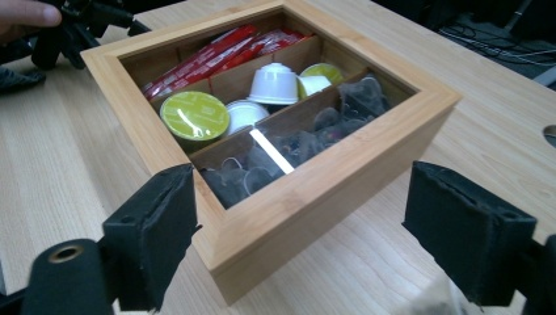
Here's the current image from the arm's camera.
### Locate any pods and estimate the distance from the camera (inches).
column 274, row 83, 10.0 in

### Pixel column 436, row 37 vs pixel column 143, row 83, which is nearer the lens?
pixel column 143, row 83

